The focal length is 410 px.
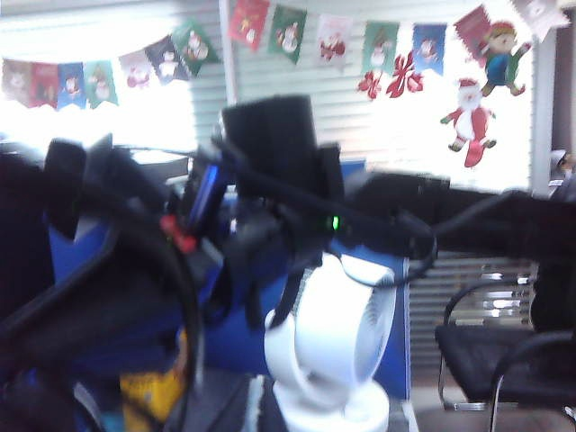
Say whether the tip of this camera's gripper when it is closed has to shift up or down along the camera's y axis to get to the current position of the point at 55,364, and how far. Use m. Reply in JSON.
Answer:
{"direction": "down", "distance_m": 0.022}

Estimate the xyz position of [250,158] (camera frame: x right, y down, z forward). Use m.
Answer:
(-0.030, -0.038, 0.268)

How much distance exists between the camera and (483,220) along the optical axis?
0.278 m

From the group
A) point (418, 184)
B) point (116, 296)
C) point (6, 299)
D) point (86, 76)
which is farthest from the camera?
point (86, 76)

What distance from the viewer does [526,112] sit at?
1.824 m

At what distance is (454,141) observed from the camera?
6.170 ft

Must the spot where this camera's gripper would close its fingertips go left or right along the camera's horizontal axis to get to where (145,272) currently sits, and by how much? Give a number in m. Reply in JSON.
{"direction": "left", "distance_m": 0.062}

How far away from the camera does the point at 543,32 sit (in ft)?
5.778

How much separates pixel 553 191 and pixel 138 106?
2.013 meters

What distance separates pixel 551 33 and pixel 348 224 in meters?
2.003

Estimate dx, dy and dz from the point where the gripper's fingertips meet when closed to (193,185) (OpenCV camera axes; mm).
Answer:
(-36, -52, 86)

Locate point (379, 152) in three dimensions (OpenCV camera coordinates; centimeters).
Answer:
(39.5, -30.6, 193.2)

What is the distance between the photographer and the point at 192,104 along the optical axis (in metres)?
2.021

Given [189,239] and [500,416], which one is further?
[500,416]

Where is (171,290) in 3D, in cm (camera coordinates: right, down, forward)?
(-5.7, 3.4, 18.8)

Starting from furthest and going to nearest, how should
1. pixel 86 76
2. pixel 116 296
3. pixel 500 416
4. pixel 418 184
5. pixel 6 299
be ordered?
1. pixel 86 76
2. pixel 500 416
3. pixel 6 299
4. pixel 418 184
5. pixel 116 296

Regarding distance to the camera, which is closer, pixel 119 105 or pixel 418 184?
pixel 418 184

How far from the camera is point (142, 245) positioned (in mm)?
196

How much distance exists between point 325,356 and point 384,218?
15.22 inches

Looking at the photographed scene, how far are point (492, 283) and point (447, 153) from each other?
0.624 meters

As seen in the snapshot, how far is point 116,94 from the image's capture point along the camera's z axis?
6.755 ft

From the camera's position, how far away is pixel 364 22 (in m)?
1.863

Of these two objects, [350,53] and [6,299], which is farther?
[350,53]

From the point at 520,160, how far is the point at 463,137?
27.1 centimetres

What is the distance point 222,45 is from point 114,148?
75.44 inches

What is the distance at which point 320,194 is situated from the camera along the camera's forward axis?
0.271m

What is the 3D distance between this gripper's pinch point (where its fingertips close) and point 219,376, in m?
0.768
